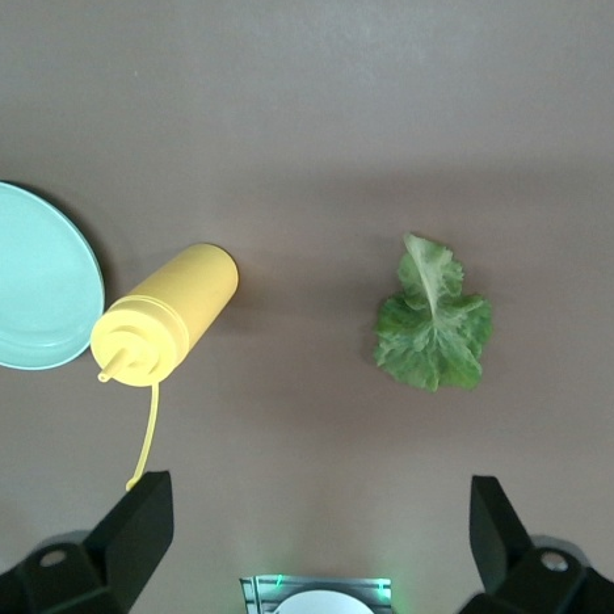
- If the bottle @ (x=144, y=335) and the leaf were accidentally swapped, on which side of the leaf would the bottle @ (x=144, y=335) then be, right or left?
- Right.
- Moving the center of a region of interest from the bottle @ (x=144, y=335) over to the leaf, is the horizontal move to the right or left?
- Right.
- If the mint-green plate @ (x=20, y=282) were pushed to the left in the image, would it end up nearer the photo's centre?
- No.
